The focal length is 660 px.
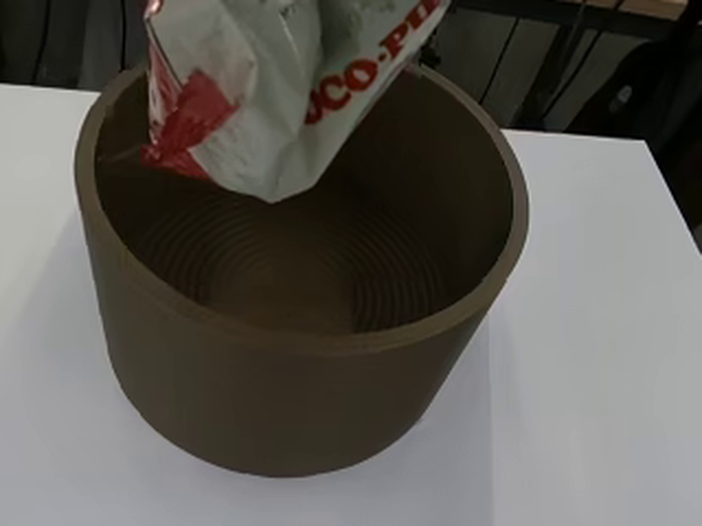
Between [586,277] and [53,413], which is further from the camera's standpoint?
[586,277]

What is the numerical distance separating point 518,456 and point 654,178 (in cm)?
30.9

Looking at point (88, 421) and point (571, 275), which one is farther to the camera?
point (571, 275)

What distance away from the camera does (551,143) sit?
1.937 feet

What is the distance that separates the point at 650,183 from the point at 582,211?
83 millimetres

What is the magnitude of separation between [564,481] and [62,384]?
0.303m

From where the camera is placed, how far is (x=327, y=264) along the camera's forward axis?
1.467ft

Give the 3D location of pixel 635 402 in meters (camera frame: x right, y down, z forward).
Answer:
(0.188, 0.094, 0.450)

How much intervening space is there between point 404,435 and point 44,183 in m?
0.301

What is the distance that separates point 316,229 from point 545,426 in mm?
196

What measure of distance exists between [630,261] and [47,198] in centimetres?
43.3

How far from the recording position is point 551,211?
1.778ft

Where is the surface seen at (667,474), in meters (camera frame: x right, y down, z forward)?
(0.197, 0.134, 0.422)

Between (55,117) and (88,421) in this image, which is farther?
(55,117)

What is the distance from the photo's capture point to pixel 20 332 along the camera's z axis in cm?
40.0

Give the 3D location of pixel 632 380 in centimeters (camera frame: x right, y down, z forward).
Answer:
(19.1, 8.1, 46.0)

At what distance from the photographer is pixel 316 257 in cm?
44.8

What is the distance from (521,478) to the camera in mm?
403

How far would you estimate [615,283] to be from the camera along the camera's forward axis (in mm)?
508

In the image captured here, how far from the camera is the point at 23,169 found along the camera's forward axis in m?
0.472

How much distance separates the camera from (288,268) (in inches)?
17.60
